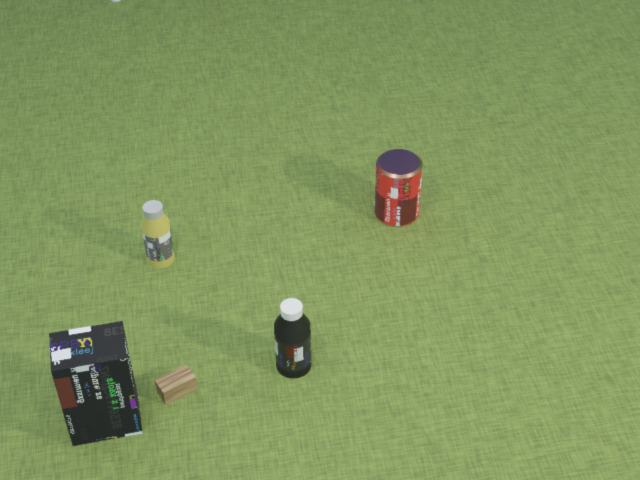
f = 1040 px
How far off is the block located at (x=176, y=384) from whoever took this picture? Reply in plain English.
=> That's 143 centimeters.
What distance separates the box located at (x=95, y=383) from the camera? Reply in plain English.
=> That's 132 centimeters.
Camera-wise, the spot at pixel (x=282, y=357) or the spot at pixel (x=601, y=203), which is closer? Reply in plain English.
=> Should be the spot at pixel (x=282, y=357).
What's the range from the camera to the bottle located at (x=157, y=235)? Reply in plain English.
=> I'd estimate 159 centimeters.
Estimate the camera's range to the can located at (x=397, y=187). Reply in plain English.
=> 164 centimeters from the camera.
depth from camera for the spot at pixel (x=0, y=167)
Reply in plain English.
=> Its depth is about 183 centimeters.
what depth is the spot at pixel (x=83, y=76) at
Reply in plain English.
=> The depth is 203 centimeters.
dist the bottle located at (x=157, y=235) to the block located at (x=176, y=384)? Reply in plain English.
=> It comes to 26 centimeters.
